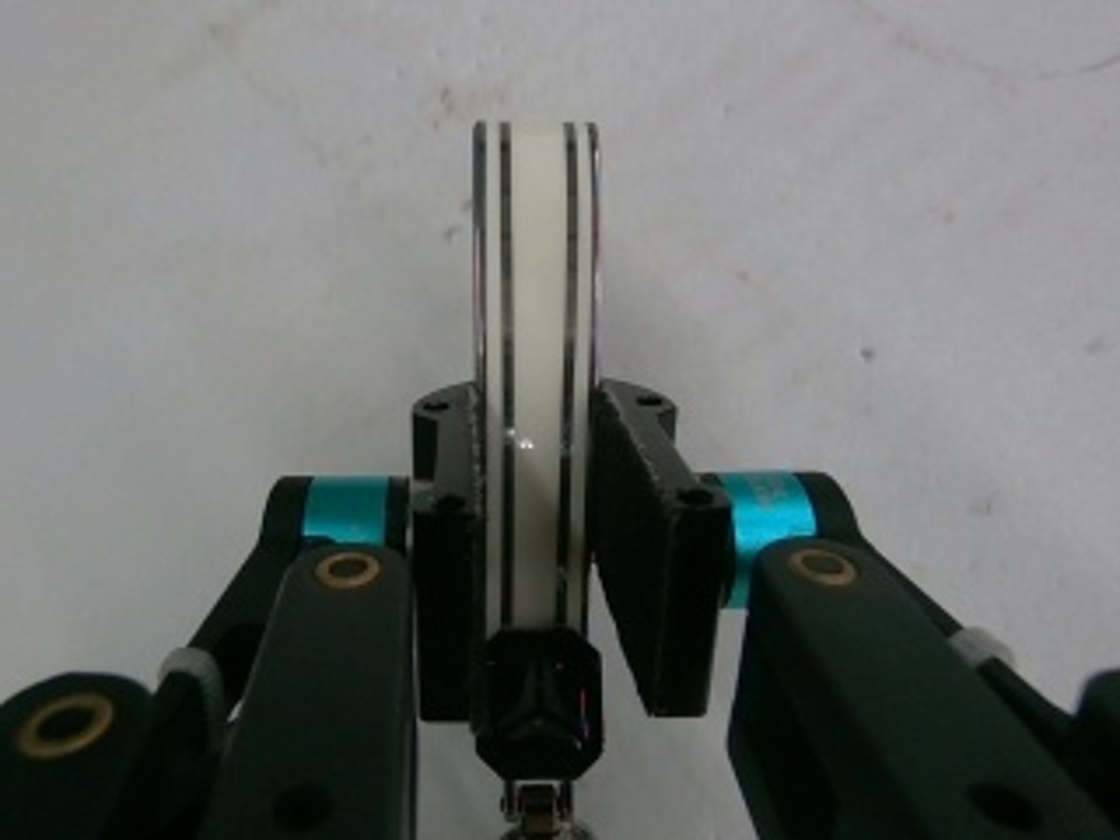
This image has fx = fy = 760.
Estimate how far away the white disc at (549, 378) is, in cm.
9.8
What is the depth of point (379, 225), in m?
0.170
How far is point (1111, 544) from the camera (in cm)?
12.1
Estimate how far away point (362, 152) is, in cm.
17.9
